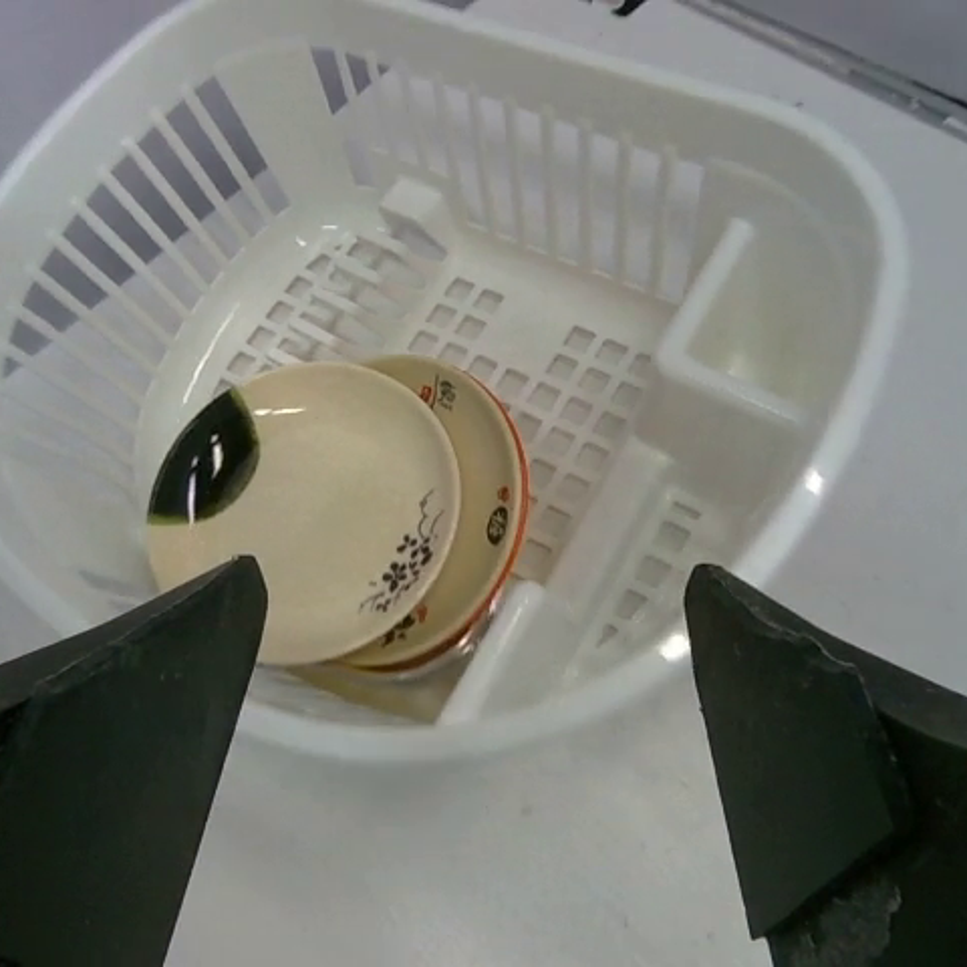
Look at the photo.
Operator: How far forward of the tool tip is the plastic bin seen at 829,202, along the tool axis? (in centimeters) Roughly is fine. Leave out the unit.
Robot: 22
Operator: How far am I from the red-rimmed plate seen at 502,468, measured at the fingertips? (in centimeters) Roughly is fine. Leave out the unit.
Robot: 21
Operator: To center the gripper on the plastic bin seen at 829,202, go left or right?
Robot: right
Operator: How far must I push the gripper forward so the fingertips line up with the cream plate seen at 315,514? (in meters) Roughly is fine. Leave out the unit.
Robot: 0.15
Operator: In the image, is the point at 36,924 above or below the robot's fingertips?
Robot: below
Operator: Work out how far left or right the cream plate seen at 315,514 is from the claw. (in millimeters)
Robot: 87 to the left
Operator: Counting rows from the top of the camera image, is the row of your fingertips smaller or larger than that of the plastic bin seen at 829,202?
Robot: larger
